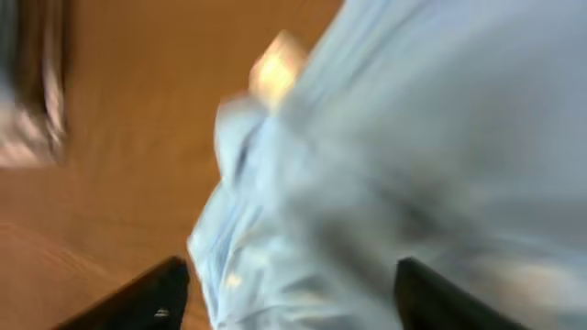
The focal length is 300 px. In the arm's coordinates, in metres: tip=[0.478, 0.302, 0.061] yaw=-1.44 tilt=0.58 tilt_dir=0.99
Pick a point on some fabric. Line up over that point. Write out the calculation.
Fabric: pixel (415, 159)
Going straight down, the gripper lands at: (349, 224)
Offset right in the picture ≈ 0.031 m
Offset up in the picture ≈ 0.034 m
Picture right, in the arm's axes = (cos(yaw), sin(yaw)) = (cos(-1.44), sin(-1.44)) = (0.130, -0.991)
Picture up, in the arm's axes = (-sin(yaw), cos(yaw)) = (0.991, 0.130)
Move = offset right × picture right + offset up × picture up = 0.031 × (0.130, -0.991) + 0.034 × (0.991, 0.130) = (0.038, -0.026) m
New position = tip + move = (0.478, 0.302) + (0.038, -0.026) = (0.516, 0.276) m
Distance to move = √(0.038² + (-0.026)²) = 0.046 m
Lined up before the move (within 0.02 m)? 0.046 ≥ 0.02, so no
